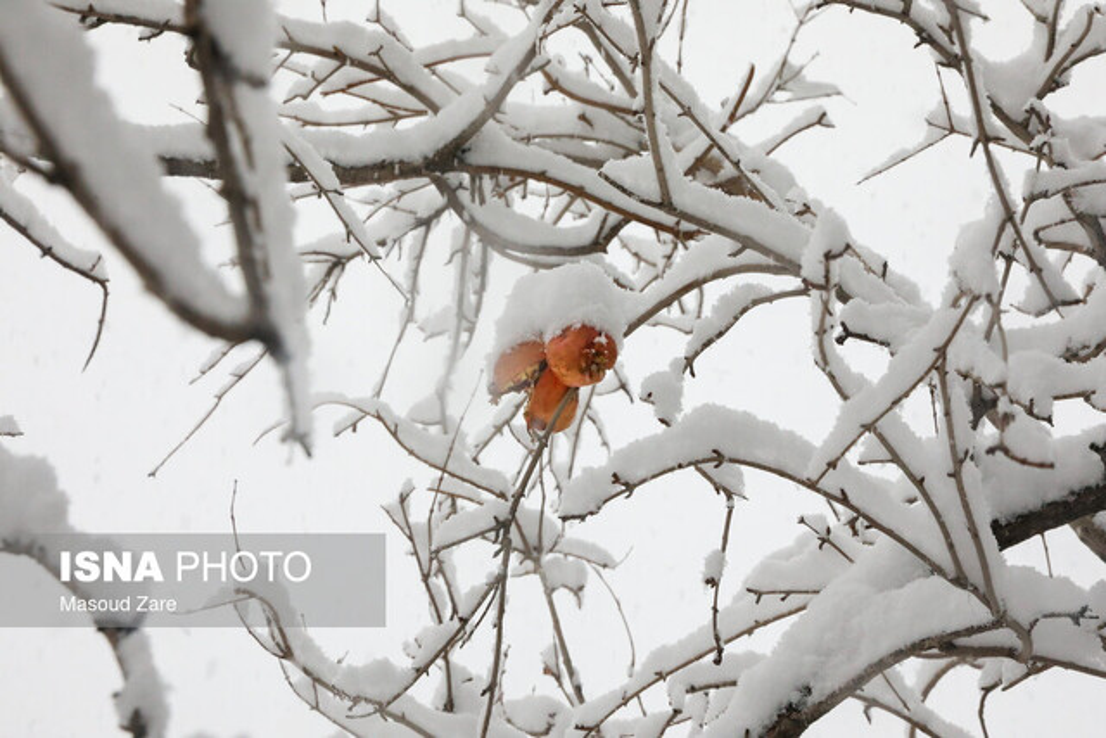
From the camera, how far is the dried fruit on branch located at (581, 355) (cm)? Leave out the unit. 101.5
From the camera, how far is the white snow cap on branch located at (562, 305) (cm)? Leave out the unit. 104.2
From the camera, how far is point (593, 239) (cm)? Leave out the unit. 128.8
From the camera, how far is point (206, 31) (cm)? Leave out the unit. 46.7
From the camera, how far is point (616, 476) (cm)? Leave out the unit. 94.5
